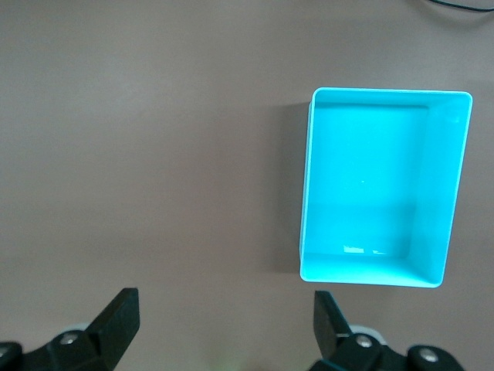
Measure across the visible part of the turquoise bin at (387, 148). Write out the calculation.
Actual size ~ 31.9 cm
Edge pixels: (378, 283), (391, 90)
Apparent size = sqrt((391 - 378)**2 + (283 - 90)**2) = 193 px
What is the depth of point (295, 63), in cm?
54.3
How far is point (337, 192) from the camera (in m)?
0.585
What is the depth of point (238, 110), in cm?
56.3
